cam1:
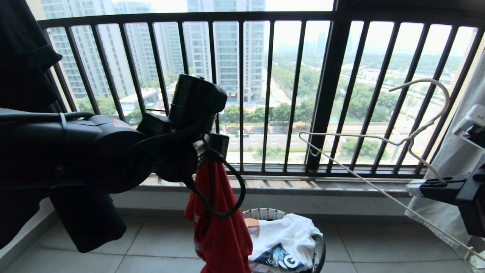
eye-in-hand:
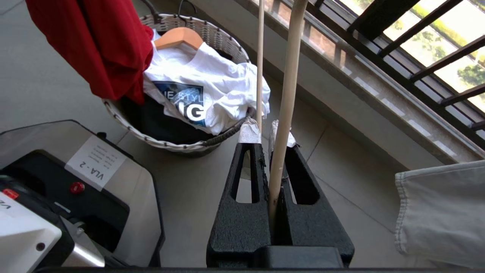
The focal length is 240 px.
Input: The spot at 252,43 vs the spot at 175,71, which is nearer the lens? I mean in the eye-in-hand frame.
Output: the spot at 175,71
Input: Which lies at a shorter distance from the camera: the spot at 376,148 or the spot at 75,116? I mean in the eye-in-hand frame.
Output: the spot at 75,116
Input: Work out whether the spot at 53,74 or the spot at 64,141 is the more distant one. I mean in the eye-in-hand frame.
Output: the spot at 53,74
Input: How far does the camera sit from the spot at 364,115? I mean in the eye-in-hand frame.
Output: 911 millimetres
